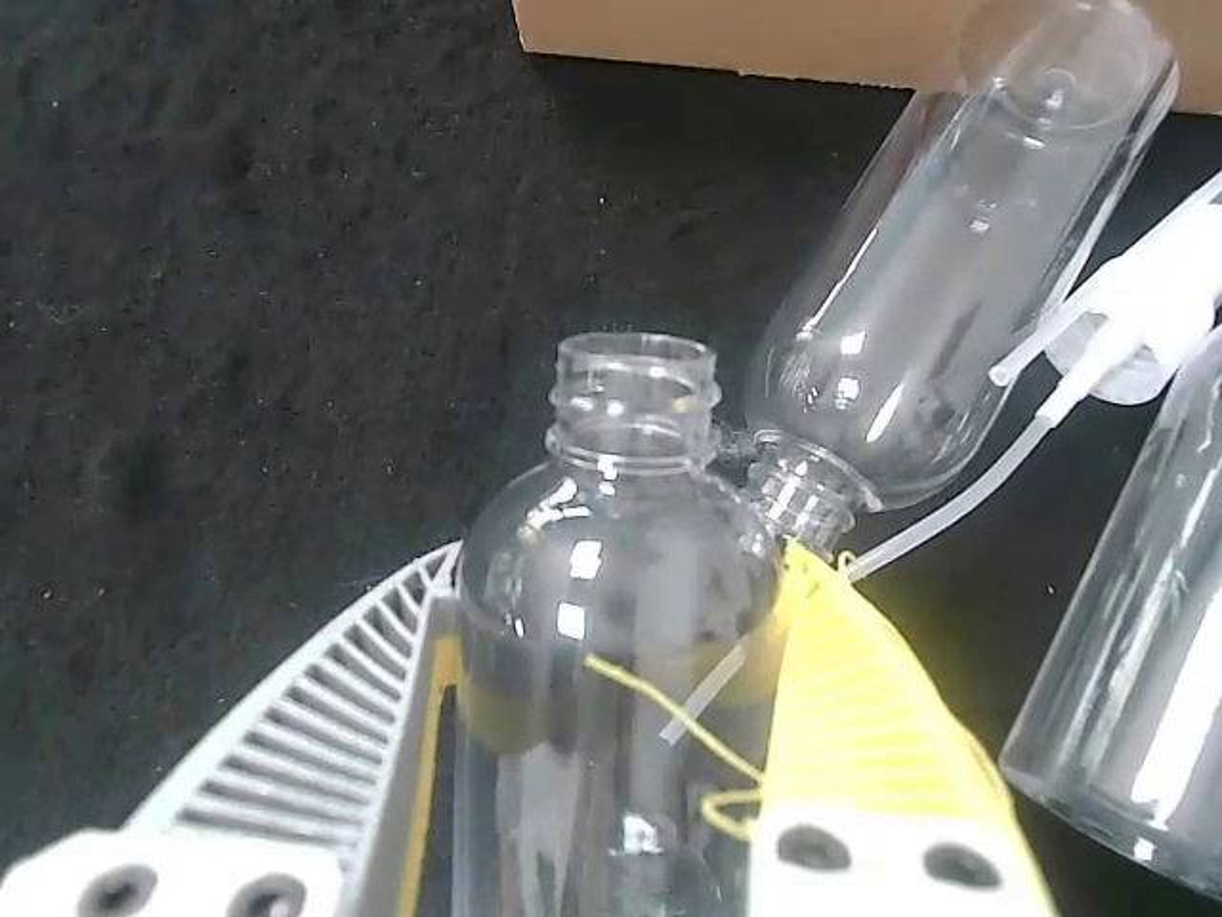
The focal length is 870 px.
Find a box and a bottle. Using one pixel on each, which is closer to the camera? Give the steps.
Box: pixel (875, 42), depth ≈ 17.4 cm
Bottle: pixel (617, 554), depth ≈ 10.6 cm
Comparison: 10.6 < 17.4
Answer: bottle
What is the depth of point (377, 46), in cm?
20.8
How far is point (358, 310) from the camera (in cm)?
18.9
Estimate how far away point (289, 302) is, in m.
0.192
